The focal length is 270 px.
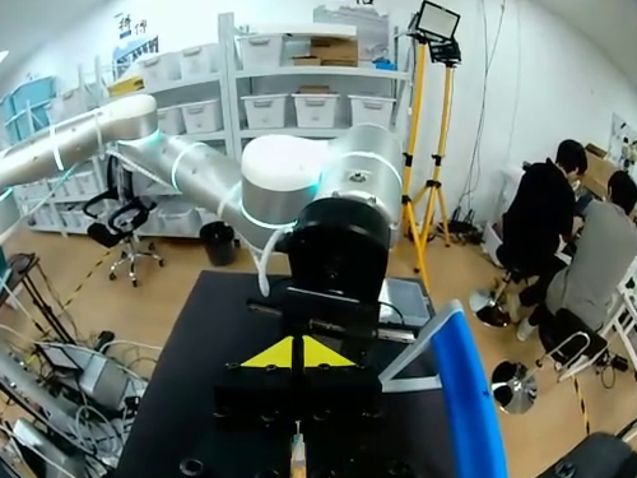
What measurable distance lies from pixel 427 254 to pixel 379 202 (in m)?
2.10

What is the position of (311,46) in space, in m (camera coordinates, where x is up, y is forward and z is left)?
(1.357, 1.548, 0.024)

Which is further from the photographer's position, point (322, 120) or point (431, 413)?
point (322, 120)

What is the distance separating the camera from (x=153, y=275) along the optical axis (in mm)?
1821

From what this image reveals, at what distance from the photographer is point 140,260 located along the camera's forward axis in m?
1.97

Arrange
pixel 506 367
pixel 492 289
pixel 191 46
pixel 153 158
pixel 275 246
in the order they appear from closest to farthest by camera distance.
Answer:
1. pixel 275 246
2. pixel 153 158
3. pixel 506 367
4. pixel 191 46
5. pixel 492 289

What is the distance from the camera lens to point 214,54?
4.520ft

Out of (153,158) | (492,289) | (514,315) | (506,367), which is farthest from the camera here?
(492,289)

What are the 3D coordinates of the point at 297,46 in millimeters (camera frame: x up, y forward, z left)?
(1437, 1633, 130)

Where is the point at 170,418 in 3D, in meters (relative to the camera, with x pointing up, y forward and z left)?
(-0.370, 0.397, 0.297)

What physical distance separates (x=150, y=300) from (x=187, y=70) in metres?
1.64

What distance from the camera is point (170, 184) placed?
435mm

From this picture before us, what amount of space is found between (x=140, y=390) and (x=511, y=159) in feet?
11.15

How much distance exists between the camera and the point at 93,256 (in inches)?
77.81

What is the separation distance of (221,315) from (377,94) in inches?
75.75

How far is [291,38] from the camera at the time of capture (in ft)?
5.20

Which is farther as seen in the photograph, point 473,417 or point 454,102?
point 454,102

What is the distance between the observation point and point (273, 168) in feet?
0.99

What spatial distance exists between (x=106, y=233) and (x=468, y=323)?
2.58 metres

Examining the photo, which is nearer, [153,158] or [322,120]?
[153,158]

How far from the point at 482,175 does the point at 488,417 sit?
8.479ft

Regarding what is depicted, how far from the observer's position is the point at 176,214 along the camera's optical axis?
1.96 m

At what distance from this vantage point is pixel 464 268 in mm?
2009
